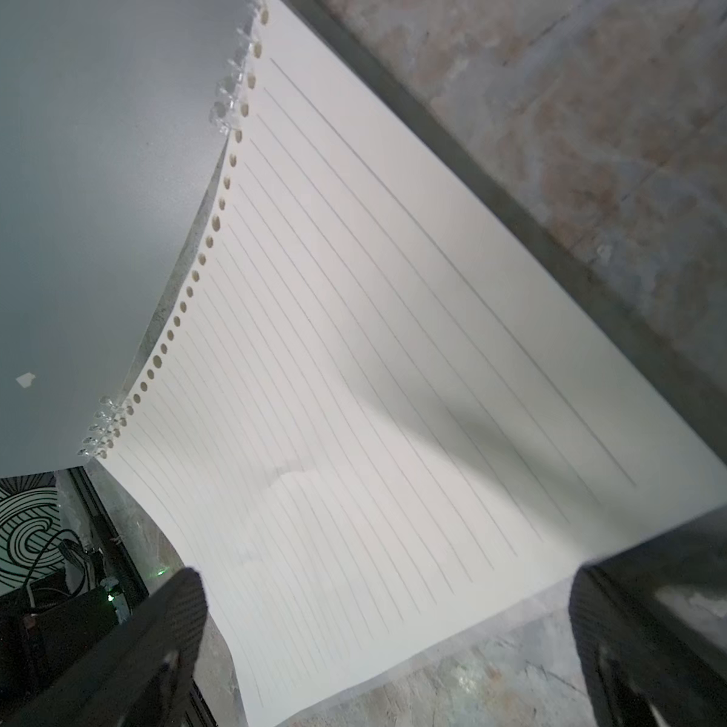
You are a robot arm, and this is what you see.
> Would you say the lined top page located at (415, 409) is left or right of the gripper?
Right
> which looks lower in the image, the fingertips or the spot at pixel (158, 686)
The spot at pixel (158, 686)
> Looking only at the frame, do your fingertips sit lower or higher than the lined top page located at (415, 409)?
Lower
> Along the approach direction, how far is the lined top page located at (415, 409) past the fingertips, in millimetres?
37 mm
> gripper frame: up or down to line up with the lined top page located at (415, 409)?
Up
